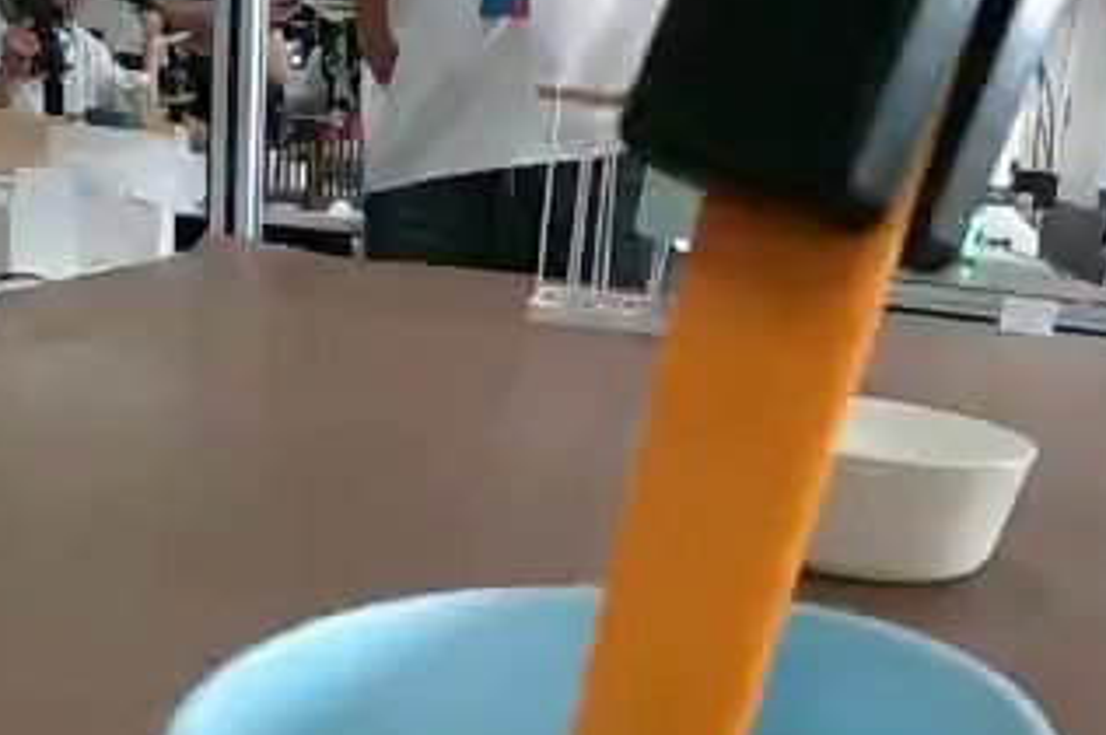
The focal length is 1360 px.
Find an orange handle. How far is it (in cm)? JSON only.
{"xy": [715, 568], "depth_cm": 11.0}
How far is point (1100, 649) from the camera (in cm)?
42.6
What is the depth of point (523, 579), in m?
0.428
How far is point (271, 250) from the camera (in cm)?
132.1
